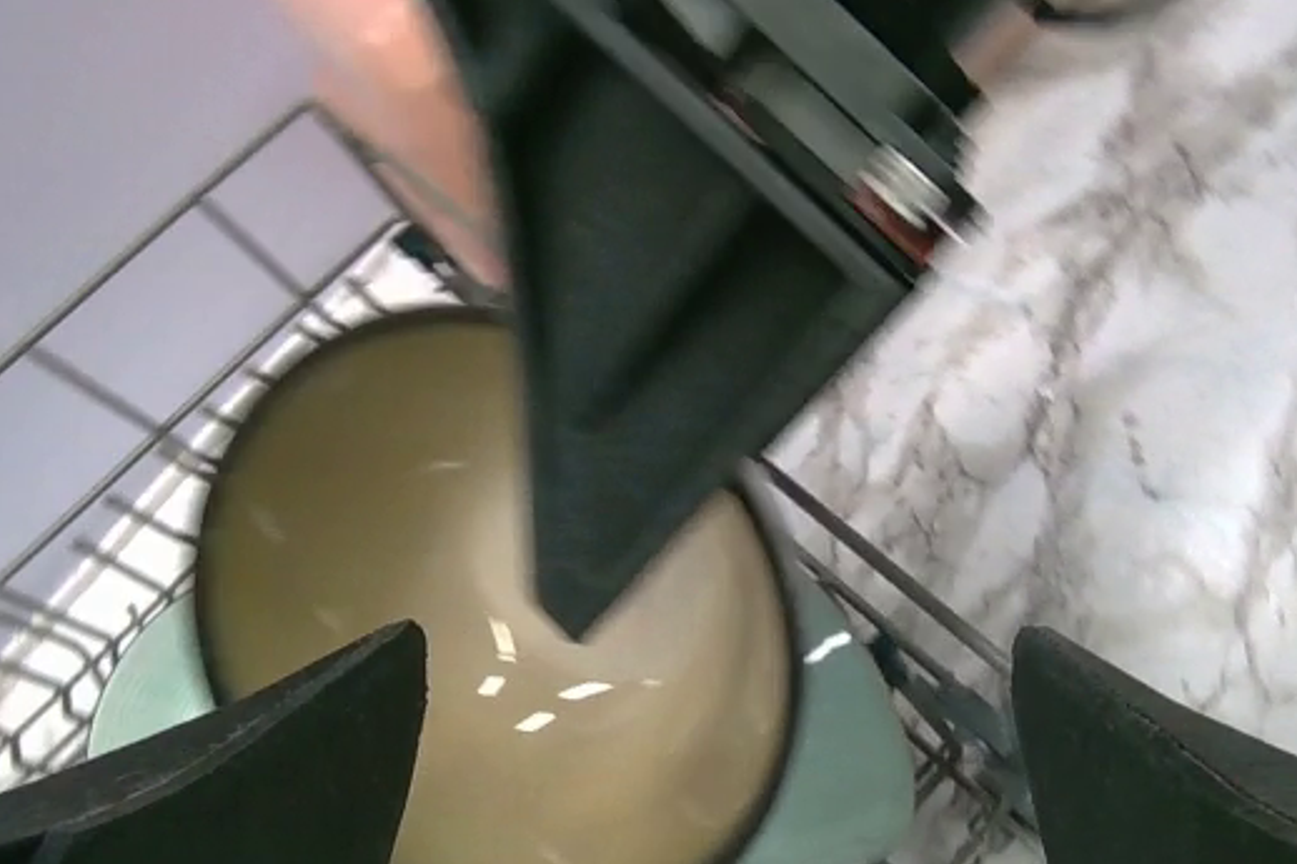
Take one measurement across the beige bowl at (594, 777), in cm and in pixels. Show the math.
True size ≈ 12.0 cm
Opposite edges: (222, 461), (761, 817)
Size in the image = √((761 − 222)² + (817 − 461)²) = 646 px
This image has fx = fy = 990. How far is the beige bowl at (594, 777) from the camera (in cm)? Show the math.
Distance = focal length × true size / size in the image = 990 × 12.0 / 646 = 18.4 cm
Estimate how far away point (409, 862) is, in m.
0.192
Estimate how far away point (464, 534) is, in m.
0.208
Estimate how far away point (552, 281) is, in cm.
15.0
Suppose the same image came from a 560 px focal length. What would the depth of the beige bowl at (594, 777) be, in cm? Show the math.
Distance = focal length × true size / size in the image = 560 × 12.0 / 646 = 10.4 cm
